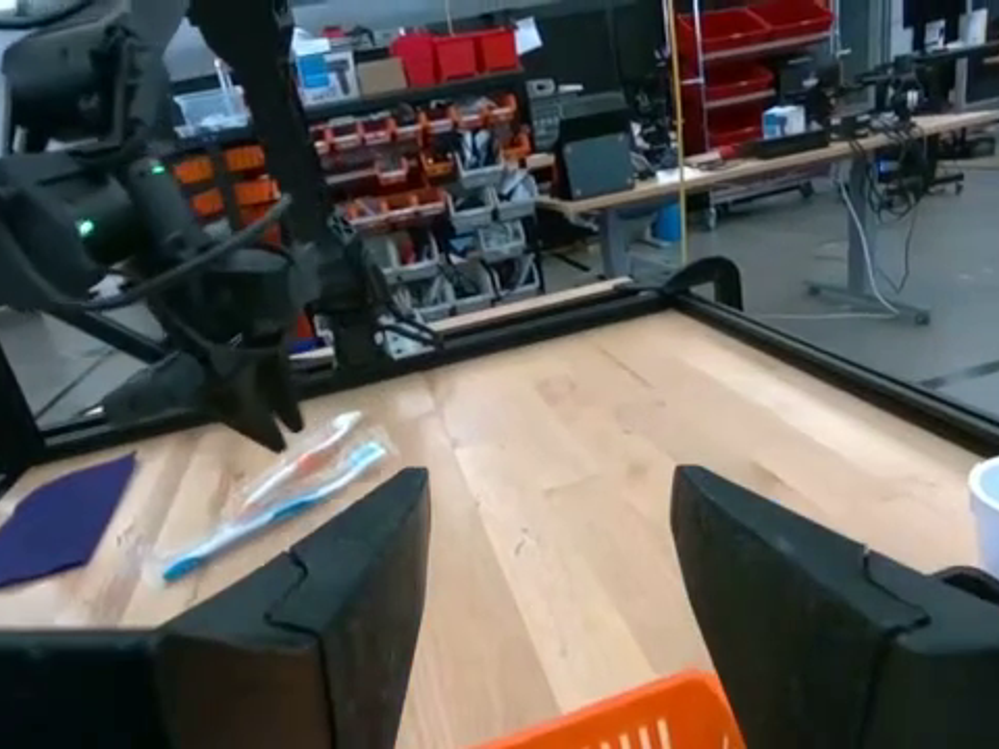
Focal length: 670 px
1. Robot self-check: advance 100 mm in gripper direction; still short of the orange bin seen at column 673, row 714?
no
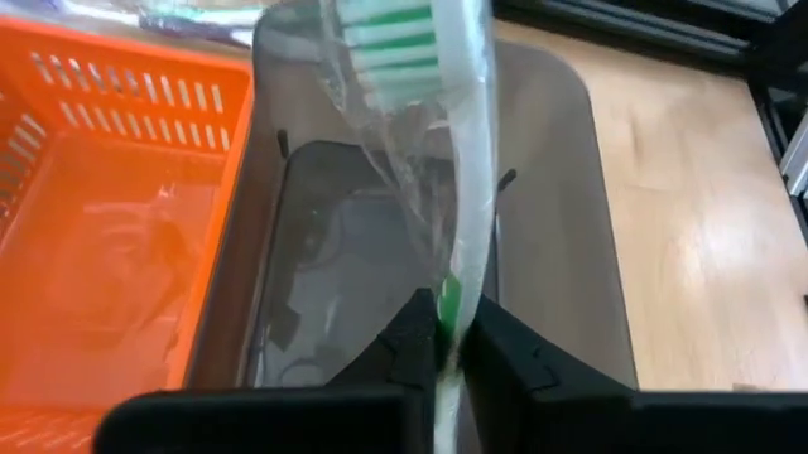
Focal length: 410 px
2. Robot self-check: advance 200 mm in gripper direction; still short of the orange basket seen at column 124, row 125?
no
